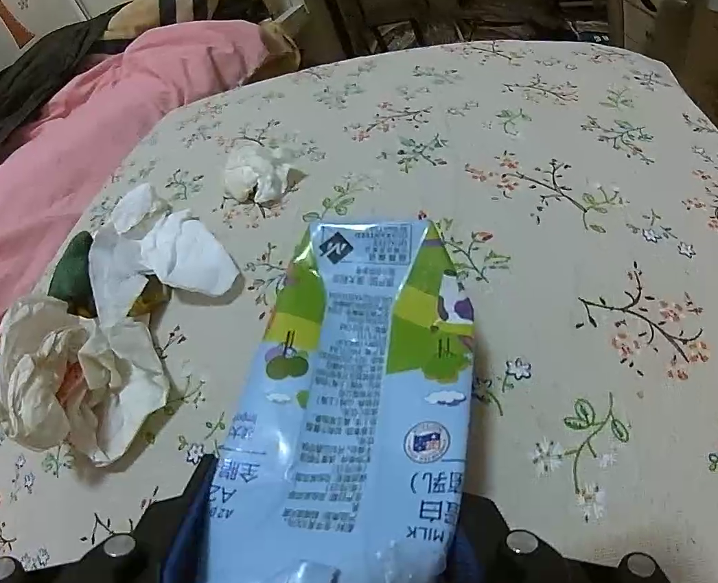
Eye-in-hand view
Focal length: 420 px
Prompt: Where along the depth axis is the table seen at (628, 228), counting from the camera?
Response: around 16.0 centimetres

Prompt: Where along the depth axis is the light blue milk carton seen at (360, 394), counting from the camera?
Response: around 10.0 centimetres

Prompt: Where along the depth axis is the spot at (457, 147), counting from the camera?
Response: around 22.9 centimetres

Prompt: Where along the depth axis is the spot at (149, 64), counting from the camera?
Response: around 51.3 centimetres

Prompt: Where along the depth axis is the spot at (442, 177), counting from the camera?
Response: around 21.3 centimetres

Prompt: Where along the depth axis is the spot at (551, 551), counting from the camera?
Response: around 6.5 centimetres

